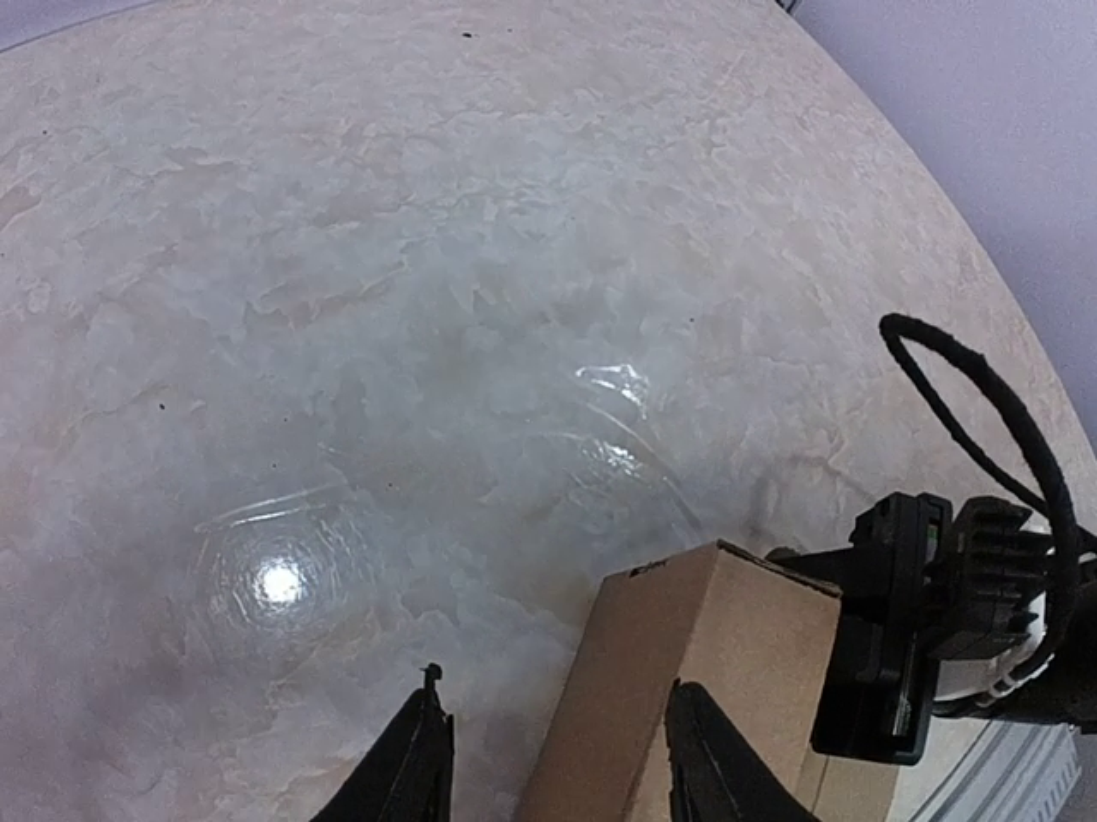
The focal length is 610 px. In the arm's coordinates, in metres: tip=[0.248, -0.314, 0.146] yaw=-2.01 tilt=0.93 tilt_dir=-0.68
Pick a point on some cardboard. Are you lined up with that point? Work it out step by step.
Cardboard: at (710, 615)
Spot straight below the gripper: (448, 692)
Offset right in the picture ~ 0.060 m
Offset up in the picture ~ 0.020 m
Picture right, in the arm's axes = (cos(yaw), sin(yaw)) = (cos(-2.01), sin(-2.01)) = (-0.425, -0.905)
Picture up, in the arm's axes = (-sin(yaw), cos(yaw)) = (0.905, -0.425)
Move = offset right * picture right + offset up * picture up = 0.060 * (-0.425, -0.905) + 0.020 * (0.905, -0.425) = (-0.007, -0.063) m
New position = tip + move = (0.248, -0.314) + (-0.007, -0.063) = (0.241, -0.377) m
Length of the move = sqrt((-0.007)**2 + (-0.063)**2) = 0.063 m
Lined up (within 0.02 m)? 0.063 >= 0.02, so no
